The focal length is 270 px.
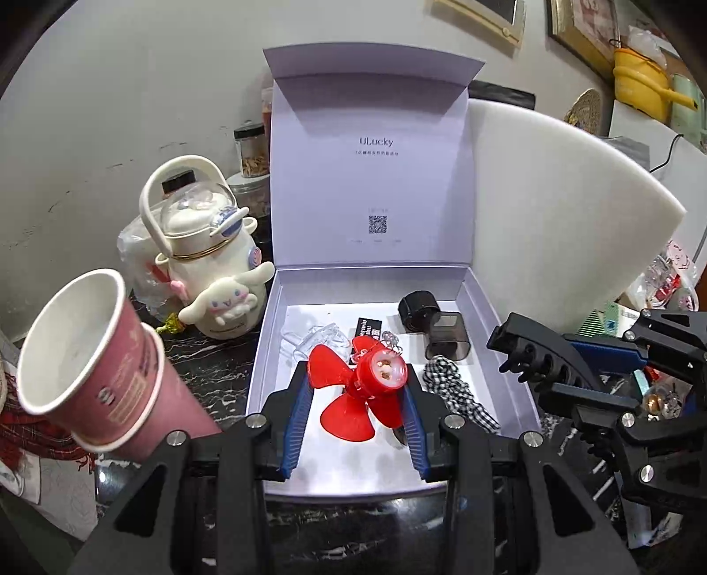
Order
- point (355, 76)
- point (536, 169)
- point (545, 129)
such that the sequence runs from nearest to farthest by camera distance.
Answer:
1. point (545, 129)
2. point (536, 169)
3. point (355, 76)

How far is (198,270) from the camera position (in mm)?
209

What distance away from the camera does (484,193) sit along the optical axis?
0.26 meters

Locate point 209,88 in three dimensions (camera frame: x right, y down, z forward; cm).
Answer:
(-22.6, -33.2, 28.4)

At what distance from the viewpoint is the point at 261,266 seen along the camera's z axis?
0.23 meters

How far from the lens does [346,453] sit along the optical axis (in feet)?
0.66

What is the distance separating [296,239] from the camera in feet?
0.91

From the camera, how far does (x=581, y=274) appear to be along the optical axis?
0.672ft

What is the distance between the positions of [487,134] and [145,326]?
34.6cm

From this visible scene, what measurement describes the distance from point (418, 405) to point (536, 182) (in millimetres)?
237

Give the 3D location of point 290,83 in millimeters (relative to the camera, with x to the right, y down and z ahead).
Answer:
(-68, -237, 222)

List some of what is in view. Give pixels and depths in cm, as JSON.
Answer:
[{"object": "open lilac gift box", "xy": [475, 305], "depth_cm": 28.0}, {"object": "cream character kettle", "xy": [208, 266], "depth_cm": 21.1}, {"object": "white foam block", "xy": [566, 212], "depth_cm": 18.4}]

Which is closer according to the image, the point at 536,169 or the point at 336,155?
the point at 536,169

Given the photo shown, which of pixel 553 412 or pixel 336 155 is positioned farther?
pixel 336 155

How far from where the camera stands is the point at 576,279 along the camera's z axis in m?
0.21

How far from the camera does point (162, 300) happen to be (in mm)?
250

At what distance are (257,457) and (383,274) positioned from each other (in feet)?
0.82

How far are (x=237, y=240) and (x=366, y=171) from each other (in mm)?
146
